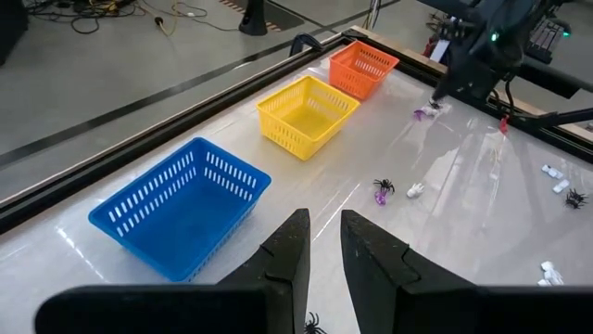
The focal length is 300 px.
Where is the blue basket at 176,213 relative to the black spider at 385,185 in the image, left or right?

Left

do the fingertips undershoot the blue basket at 176,213 when the gripper goes 0.1 meters forward? Write 1 for yes and 0 for no.

1

